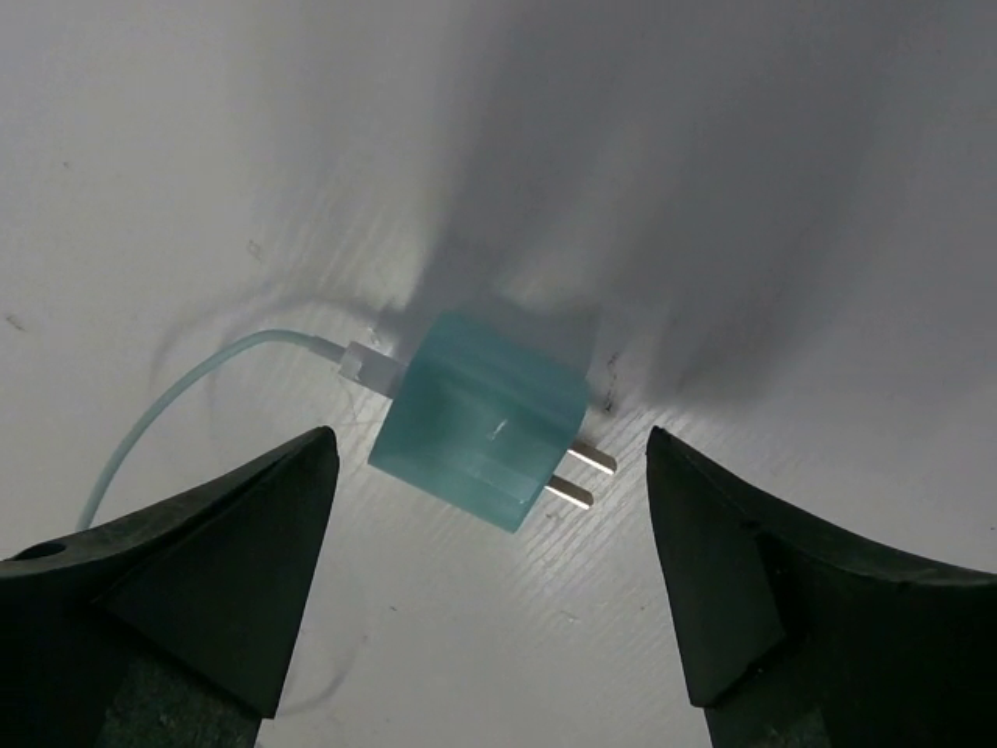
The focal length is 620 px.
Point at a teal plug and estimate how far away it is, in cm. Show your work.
Pixel: (483, 421)
Edges: (466, 509), (543, 355)
Span in pixels = sqrt((543 - 466)**2 + (509 - 355)**2) = 172 px
Actual span ~ 4.3 cm
Distance = focal length * actual span / span in pixels = 620 * 4.3 / 172 = 15.5 cm
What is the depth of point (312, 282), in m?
0.16
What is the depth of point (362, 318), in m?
0.17
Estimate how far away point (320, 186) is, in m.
0.15
